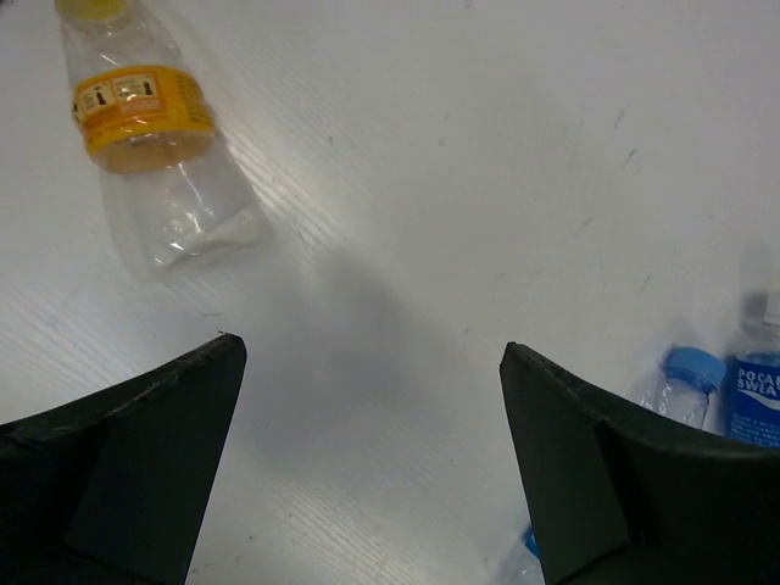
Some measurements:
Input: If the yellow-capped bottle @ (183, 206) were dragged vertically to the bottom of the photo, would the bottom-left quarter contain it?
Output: Yes.
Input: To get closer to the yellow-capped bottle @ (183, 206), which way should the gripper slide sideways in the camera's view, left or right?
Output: Left.
